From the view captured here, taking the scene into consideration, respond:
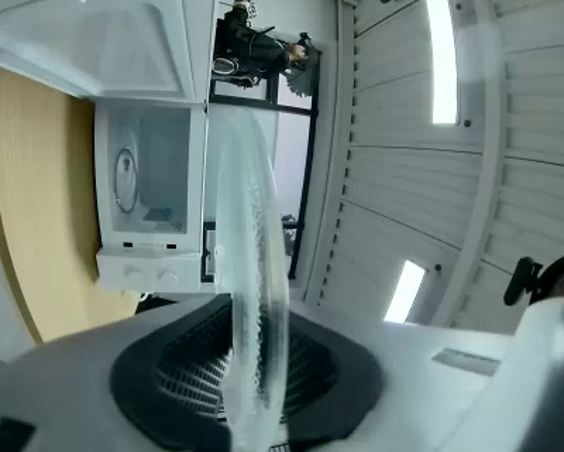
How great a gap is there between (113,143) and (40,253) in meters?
0.275

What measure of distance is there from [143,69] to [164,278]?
40.5 cm

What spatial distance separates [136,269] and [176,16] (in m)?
0.456

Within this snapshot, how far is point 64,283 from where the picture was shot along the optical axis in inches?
10.33

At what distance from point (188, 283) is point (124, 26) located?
465mm

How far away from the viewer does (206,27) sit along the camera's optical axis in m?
0.112

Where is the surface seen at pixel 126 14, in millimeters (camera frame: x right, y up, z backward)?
(-100, 147, -78)

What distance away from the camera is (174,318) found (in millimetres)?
80

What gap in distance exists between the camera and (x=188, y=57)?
0.155 m

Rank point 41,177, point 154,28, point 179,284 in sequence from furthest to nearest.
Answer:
point 179,284 → point 41,177 → point 154,28

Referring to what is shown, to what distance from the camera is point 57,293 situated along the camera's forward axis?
24.1 cm

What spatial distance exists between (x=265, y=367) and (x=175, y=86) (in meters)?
0.367

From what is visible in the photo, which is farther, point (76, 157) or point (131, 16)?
point (76, 157)

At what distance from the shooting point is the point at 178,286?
437mm

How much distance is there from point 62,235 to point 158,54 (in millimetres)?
349

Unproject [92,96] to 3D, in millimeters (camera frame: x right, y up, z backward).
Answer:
(-322, 222, -233)

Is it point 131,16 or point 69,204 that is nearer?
point 131,16

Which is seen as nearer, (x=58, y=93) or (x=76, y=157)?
(x=58, y=93)

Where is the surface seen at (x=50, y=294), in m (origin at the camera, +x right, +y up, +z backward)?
(-0.370, -0.134, -0.221)

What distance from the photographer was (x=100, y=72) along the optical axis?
6.49 inches

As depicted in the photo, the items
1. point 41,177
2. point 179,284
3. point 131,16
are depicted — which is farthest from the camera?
point 179,284

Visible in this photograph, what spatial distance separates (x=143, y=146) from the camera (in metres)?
0.525

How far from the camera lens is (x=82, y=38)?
8.8 cm
